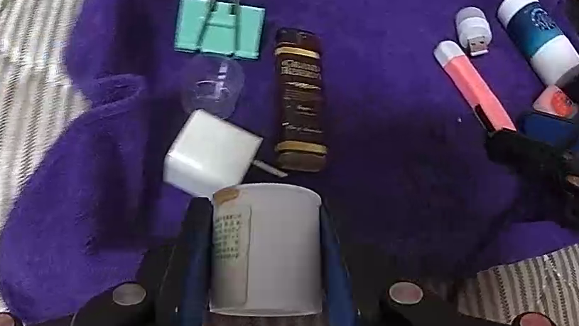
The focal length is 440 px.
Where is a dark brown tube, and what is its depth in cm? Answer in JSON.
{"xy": [300, 100], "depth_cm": 20.5}
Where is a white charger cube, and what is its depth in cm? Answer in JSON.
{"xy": [210, 154], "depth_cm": 16.1}
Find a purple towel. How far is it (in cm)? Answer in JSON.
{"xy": [379, 119], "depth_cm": 22.1}
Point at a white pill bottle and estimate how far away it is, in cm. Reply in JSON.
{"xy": [268, 258], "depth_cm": 9.6}
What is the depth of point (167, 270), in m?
0.09
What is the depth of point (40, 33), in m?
0.21
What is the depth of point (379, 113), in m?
0.22
